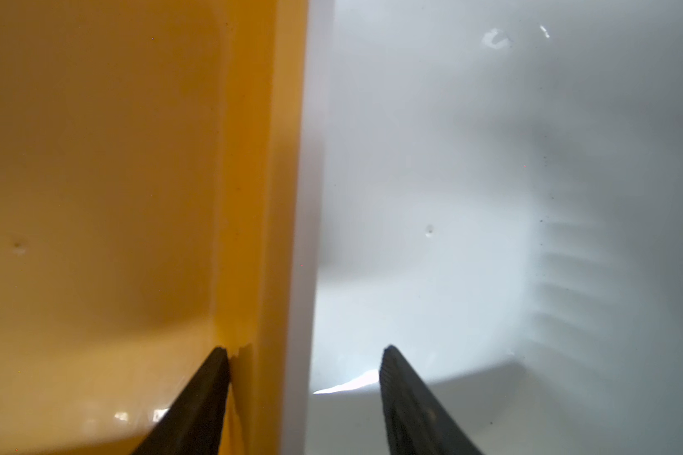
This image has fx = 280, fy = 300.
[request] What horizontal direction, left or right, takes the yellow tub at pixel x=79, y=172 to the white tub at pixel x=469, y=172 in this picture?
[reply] right
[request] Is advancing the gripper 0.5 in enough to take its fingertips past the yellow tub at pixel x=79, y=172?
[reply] nope
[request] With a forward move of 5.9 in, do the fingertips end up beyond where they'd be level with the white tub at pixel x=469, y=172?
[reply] yep
